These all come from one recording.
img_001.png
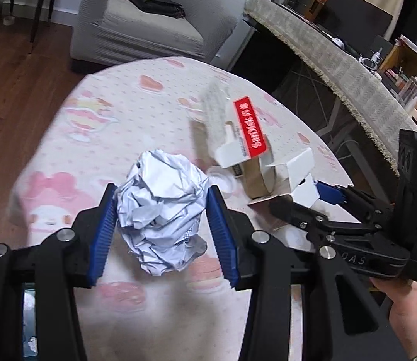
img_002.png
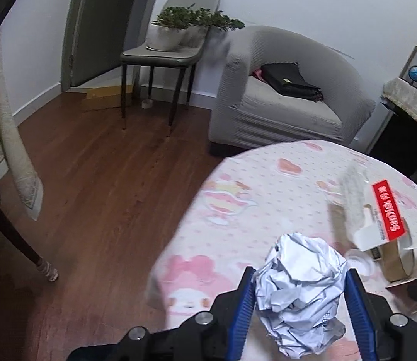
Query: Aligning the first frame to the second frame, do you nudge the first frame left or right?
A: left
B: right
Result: B: right
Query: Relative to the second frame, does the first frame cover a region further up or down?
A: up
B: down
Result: B: down
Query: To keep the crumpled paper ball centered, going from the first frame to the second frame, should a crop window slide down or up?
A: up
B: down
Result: B: down
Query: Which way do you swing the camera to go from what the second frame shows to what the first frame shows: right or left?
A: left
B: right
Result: B: right
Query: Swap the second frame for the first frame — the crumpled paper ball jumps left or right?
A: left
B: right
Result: A: left
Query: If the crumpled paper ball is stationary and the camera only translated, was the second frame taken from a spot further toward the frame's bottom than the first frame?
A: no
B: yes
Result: A: no
